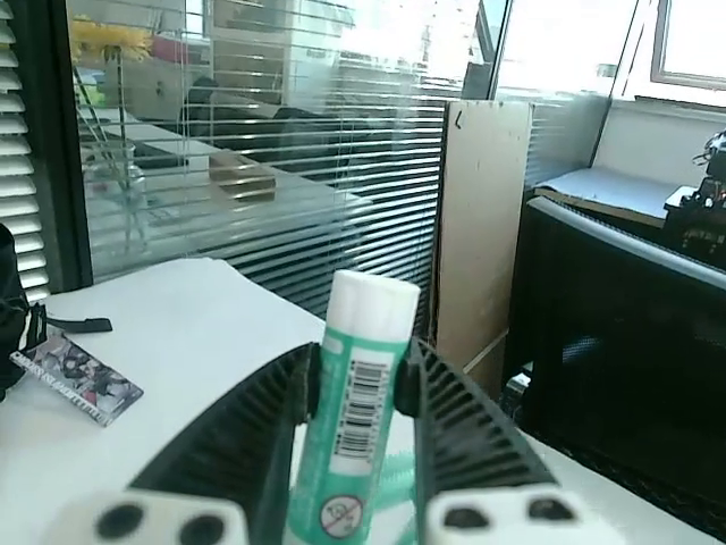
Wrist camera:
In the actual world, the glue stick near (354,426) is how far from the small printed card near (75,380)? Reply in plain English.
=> I get 0.408 metres.
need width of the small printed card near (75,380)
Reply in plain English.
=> Just about 0.047 metres.
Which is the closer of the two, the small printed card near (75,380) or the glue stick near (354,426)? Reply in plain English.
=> Looks like the glue stick.
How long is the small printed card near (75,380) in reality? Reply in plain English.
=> around 0.097 metres
